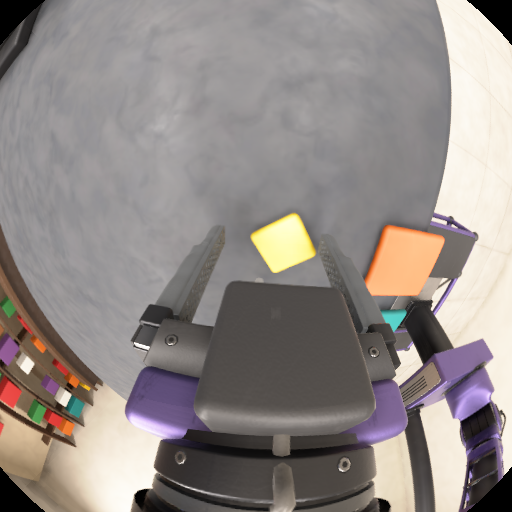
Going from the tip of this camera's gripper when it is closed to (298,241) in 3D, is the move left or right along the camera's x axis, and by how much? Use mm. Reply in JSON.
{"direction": "right", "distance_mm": 25}

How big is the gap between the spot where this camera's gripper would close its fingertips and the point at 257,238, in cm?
2.1

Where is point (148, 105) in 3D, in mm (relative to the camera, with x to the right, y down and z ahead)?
(-100, -140, 130)

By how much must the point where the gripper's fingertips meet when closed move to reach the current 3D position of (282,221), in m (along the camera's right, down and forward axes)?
(0.009, -0.016, 0.008)

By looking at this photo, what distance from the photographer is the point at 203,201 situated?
179mm

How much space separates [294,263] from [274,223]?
46mm

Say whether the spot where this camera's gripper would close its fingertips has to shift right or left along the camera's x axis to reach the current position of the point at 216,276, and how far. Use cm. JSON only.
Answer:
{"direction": "left", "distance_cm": 5.9}

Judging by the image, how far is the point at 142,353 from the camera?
63 mm

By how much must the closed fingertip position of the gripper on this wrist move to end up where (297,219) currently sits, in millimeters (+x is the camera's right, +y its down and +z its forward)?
(22, -17, 5)

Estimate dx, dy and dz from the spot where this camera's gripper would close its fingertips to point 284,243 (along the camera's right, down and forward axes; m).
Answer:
(0.012, 0.003, 0.017)

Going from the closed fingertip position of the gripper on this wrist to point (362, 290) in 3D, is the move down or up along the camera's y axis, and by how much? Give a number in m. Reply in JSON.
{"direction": "down", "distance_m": 0.034}

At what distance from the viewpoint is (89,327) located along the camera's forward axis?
347 millimetres

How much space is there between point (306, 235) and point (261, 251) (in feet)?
0.15

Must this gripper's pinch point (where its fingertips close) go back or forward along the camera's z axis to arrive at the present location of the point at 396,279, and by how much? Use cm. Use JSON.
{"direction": "forward", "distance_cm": 2.6}

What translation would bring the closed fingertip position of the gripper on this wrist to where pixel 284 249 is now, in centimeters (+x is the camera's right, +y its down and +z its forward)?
(1.3, 0.9, 2.0)

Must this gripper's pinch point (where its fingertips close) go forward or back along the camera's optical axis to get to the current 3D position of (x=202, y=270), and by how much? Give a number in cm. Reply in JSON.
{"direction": "back", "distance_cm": 5.7}

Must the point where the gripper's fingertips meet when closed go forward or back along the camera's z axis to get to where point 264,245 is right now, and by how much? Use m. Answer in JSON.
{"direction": "forward", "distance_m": 0.020}

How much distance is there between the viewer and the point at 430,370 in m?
0.27

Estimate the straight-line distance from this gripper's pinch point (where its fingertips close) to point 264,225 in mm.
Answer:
25

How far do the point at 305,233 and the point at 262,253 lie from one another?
45 mm
